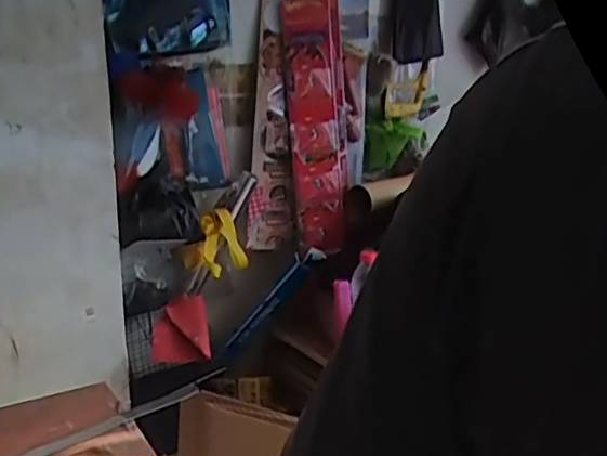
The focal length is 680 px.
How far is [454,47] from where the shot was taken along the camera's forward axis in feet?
5.459

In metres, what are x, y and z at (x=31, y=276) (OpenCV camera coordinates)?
(-0.488, 0.088, 1.226)

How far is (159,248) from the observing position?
1326mm

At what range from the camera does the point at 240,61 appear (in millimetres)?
1422

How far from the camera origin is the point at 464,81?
171.2 cm

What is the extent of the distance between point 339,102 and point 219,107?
0.270 meters

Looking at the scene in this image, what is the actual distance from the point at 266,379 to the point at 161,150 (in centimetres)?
55.8

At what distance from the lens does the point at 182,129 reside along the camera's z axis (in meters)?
1.321

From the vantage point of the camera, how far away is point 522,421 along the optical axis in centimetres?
29.1

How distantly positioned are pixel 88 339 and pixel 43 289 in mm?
131

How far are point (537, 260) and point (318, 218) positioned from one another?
3.973 ft

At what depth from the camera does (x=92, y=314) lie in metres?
1.278

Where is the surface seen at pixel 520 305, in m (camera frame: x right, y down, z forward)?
(0.094, 0.034, 0.291)

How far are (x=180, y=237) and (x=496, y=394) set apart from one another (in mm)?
1081

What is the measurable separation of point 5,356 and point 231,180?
1.805 feet

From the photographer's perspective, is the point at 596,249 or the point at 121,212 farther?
the point at 121,212

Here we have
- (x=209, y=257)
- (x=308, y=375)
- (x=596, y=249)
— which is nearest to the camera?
(x=596, y=249)

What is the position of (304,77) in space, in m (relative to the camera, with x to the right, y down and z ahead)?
(0.002, -0.321, 1.441)

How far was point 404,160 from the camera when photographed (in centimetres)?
162.8

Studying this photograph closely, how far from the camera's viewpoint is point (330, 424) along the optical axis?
349 millimetres

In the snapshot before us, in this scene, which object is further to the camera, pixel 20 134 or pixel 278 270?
pixel 278 270

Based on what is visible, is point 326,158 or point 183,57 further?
point 326,158

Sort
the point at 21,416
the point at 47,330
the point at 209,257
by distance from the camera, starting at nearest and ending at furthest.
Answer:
the point at 21,416, the point at 47,330, the point at 209,257
